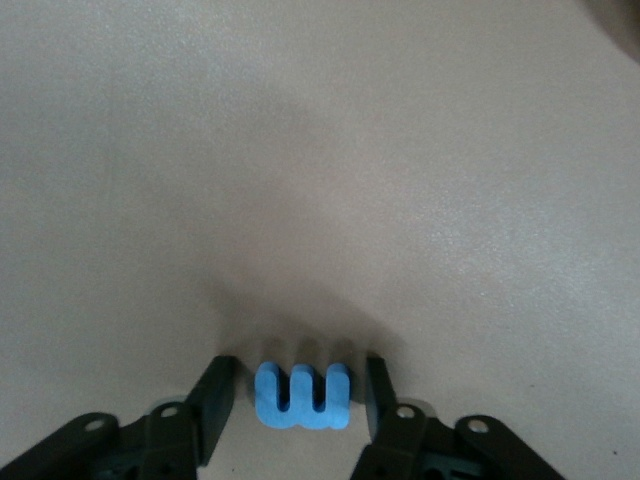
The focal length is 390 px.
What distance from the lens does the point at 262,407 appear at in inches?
5.77

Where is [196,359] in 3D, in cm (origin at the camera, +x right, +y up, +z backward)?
(-5.0, -4.5, -15.2)

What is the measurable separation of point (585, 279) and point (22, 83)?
0.217 meters

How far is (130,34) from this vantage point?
0.133 metres

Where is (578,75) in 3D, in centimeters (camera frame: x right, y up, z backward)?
(9.0, 5.9, -13.5)

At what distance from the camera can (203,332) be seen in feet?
0.491

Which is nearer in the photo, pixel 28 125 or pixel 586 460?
pixel 28 125

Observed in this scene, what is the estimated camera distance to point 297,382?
146mm

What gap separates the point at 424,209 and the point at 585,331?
0.264 ft

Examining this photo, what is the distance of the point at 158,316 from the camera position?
149 millimetres

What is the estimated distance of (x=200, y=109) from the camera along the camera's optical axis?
0.137m

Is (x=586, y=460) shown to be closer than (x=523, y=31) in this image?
No

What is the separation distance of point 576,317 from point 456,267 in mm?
52

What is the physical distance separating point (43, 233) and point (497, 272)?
17.1 cm

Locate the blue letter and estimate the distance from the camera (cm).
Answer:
[301, 397], 14.6 cm

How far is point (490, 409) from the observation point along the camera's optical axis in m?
0.155

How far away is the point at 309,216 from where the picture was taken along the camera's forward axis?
0.468ft
